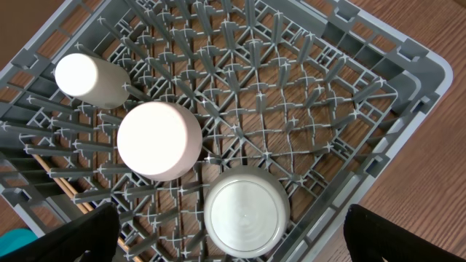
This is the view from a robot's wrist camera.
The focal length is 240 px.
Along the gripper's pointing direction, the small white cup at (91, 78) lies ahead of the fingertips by 23.3 centimeters.
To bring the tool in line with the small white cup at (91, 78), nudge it left.
